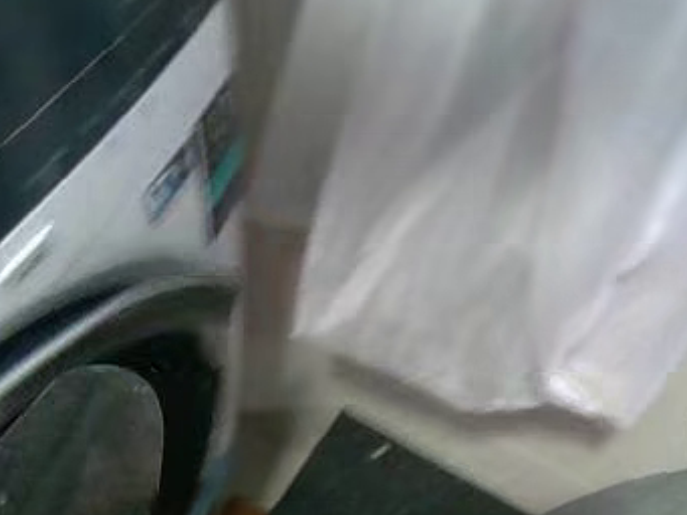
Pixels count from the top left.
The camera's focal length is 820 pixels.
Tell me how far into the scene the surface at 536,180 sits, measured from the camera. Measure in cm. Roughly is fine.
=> Looks like 44 cm.
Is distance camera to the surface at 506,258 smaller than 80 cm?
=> yes
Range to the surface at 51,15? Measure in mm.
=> Its depth is about 316 mm.
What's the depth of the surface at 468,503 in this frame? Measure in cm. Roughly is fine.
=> Roughly 84 cm.
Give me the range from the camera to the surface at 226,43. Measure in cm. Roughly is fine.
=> Roughly 44 cm from the viewpoint.
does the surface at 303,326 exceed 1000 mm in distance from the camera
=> no
